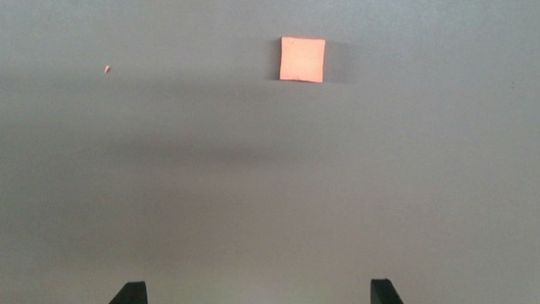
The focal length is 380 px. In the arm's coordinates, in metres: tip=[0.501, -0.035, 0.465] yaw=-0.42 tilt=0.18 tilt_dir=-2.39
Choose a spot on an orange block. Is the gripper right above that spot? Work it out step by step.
Orange block: pixel (303, 53)
Spot straight below the gripper: (295, 102)
Error right in the image: about 0.013 m
Error up in the image: about 0.080 m
Image right, in the arm's axes = (cos(yaw), sin(yaw)) = (cos(-0.42), sin(-0.42)) = (0.913, -0.408)
Image up, in the arm's axes = (-sin(yaw), cos(yaw)) = (0.408, 0.913)
Move = error right * image right + error up * image up = 0.013 * (0.913, -0.408) + 0.080 * (0.408, 0.913) = (0.045, 0.068) m
Target = tip + move = (0.501, -0.035) + (0.045, 0.068) = (0.546, 0.033) m
Length of the move = sqrt(0.045^2 + 0.068^2) = 0.082 m
Lined up (within 0.02 m)? 0.082 >= 0.02, so no
